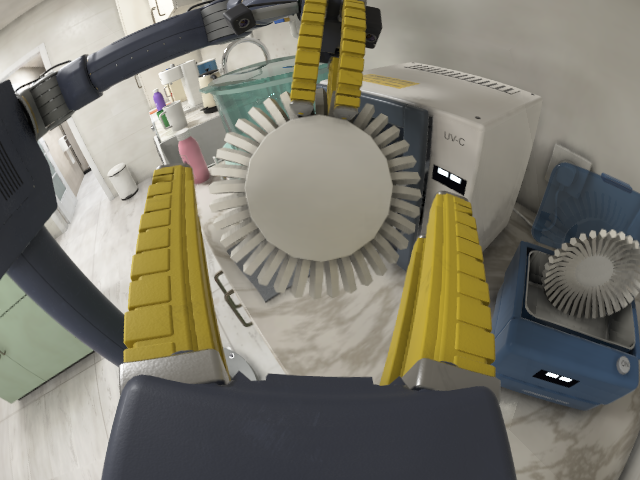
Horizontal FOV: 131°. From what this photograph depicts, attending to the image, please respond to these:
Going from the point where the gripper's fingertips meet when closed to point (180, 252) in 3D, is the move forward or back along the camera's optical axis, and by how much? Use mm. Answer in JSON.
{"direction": "back", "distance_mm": 66}

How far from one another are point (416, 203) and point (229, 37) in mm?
489

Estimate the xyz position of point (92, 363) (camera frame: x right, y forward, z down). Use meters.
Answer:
(-1.450, 1.246, 0.787)

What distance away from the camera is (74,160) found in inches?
133.43

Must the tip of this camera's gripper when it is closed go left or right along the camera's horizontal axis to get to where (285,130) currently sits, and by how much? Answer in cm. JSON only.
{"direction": "left", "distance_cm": 1.9}

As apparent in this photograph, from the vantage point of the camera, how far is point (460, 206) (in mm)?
124

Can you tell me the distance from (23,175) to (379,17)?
63.7 cm

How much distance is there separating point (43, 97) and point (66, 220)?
346.6cm

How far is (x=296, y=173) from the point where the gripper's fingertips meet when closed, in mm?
44

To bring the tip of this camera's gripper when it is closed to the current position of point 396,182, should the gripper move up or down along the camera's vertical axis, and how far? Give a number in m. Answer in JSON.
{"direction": "up", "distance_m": 0.025}

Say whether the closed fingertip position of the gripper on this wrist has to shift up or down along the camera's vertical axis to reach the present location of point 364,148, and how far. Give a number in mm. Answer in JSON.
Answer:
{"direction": "up", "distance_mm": 45}

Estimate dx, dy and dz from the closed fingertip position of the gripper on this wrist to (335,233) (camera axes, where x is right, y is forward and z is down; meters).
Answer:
(0.014, 0.038, 0.012)

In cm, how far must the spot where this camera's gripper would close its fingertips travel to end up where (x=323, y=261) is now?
5.0

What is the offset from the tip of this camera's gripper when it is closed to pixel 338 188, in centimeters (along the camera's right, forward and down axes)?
(1.6, 3.6, -1.7)

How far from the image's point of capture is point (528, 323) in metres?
0.237

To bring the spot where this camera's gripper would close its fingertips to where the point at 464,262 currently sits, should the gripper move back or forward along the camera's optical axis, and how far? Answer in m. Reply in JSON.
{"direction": "back", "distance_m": 0.053}

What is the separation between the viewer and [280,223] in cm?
18.0

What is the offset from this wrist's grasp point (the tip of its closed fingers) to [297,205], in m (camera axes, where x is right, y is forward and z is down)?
(-0.011, 0.034, -0.006)

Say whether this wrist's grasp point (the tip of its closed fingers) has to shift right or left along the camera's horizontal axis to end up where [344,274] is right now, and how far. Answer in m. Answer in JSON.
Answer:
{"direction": "right", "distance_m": 0.021}

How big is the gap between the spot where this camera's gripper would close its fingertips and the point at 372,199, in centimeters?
5.6
